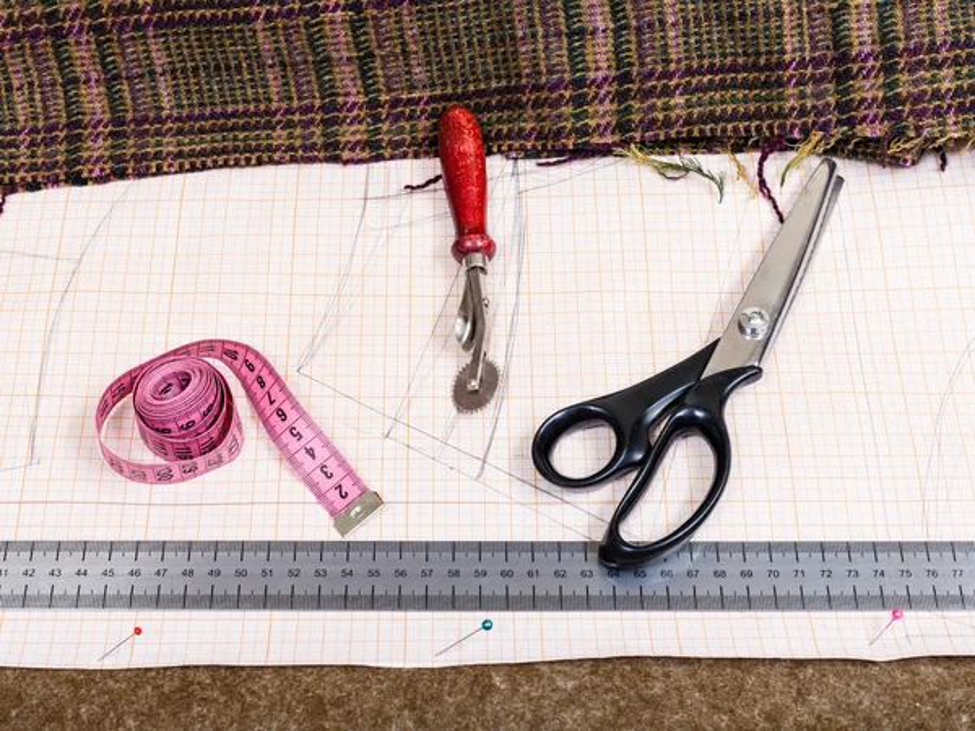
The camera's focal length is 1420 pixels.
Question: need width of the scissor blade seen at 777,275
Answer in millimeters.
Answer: About 18 mm.

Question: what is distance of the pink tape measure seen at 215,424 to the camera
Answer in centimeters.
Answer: About 56.2 cm from the camera.

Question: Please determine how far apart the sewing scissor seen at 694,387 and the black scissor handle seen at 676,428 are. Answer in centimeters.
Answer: It comes to 1.9 cm.

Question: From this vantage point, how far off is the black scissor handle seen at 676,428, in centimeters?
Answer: Somewhere near 54.9 cm.

